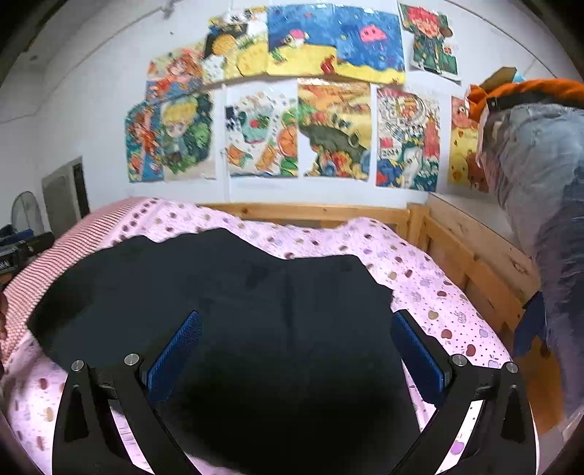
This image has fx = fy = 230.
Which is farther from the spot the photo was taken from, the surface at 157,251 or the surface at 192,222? The surface at 192,222
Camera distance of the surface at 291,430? 11.6 centimeters
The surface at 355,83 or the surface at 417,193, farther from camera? The surface at 417,193
